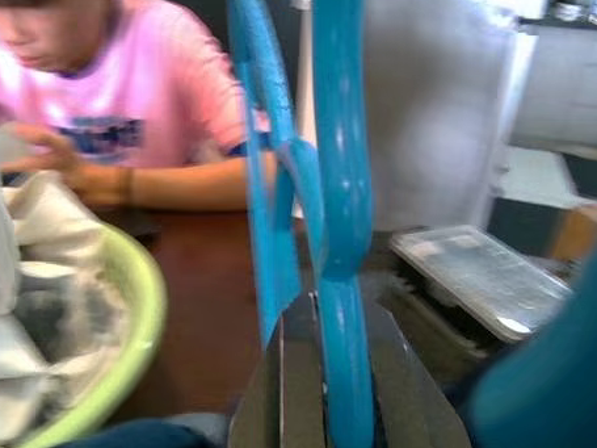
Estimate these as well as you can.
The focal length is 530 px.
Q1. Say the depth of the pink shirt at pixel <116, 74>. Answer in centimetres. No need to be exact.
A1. 74 cm

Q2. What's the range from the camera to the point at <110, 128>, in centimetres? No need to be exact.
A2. 77 cm

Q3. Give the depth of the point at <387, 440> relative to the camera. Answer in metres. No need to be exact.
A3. 0.07 m

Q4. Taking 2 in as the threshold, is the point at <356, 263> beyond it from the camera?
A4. yes

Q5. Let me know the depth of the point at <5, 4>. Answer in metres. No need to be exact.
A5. 0.56 m

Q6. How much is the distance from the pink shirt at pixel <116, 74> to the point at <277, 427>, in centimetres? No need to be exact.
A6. 75 cm

